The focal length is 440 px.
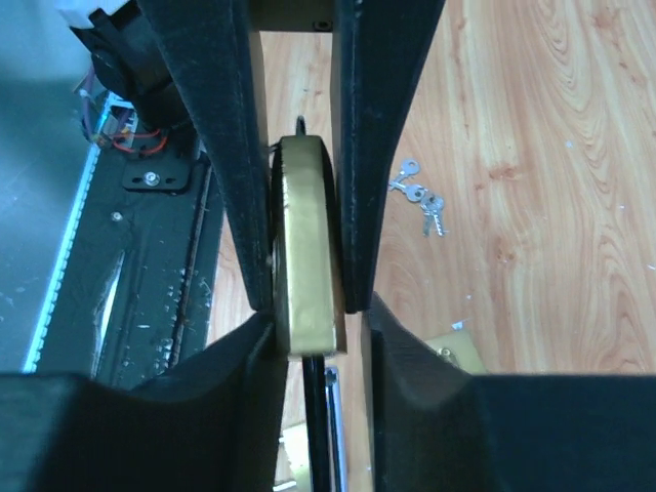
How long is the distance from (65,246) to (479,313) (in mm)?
402

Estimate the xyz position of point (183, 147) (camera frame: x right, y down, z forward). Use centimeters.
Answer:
(-15.1, -10.4, 47.0)

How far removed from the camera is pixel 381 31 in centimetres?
7.3

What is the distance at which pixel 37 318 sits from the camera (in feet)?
1.36

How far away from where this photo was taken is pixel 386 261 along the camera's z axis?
16.36 inches

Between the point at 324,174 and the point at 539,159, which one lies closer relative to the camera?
the point at 324,174

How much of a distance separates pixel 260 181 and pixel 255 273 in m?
0.02

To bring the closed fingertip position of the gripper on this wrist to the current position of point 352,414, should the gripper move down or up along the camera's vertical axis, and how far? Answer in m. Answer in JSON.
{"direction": "down", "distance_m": 0.122}

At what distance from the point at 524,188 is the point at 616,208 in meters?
0.09

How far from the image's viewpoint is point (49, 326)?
40.9cm

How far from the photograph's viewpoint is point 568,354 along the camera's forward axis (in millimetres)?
371

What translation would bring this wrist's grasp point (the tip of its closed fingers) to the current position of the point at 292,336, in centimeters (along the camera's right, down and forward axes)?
(-0.7, -0.1, -6.1)

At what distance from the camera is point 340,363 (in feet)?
1.25

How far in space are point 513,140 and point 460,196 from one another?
0.297 ft

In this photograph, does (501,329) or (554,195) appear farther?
(554,195)

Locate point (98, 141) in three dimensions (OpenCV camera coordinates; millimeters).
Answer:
(-247, -113, 483)

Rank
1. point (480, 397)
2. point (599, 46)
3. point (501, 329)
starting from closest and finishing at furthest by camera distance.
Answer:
point (480, 397), point (501, 329), point (599, 46)

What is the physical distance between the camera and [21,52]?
54.9cm

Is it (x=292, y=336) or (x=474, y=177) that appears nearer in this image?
(x=292, y=336)

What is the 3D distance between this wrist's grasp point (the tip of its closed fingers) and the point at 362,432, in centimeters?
25.1

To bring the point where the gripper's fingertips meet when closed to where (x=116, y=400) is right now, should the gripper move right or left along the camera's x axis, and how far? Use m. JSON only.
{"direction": "left", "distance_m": 0.020}

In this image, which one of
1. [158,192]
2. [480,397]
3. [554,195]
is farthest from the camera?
[158,192]

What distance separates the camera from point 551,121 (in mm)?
463

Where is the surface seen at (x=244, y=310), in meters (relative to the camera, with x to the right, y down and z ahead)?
(-0.076, 0.059, 0.407)

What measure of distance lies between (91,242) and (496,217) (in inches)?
15.65

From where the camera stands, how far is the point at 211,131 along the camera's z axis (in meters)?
0.08

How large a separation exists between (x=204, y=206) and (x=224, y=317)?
0.396 feet
